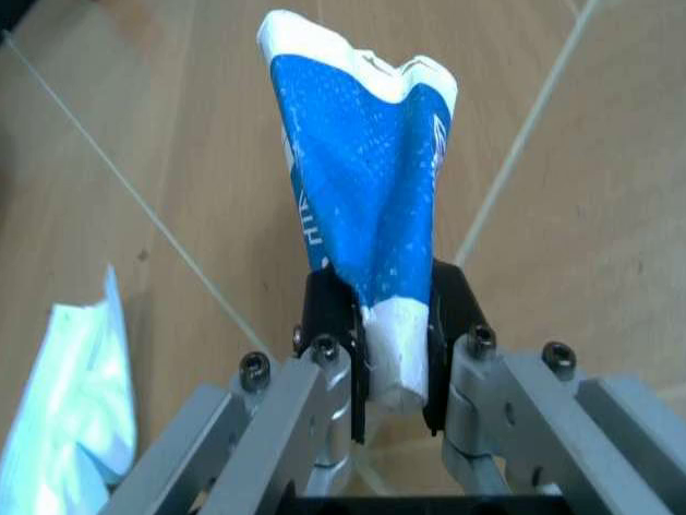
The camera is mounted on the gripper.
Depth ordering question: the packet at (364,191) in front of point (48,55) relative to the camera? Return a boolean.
True
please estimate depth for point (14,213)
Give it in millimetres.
Around 373 mm.
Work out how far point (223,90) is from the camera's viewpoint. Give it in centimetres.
Roughly 30.0 cm.
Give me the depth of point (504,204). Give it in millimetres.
172 mm, roughly.
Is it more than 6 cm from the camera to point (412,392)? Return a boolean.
True
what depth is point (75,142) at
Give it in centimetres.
Roughly 37.7 cm.
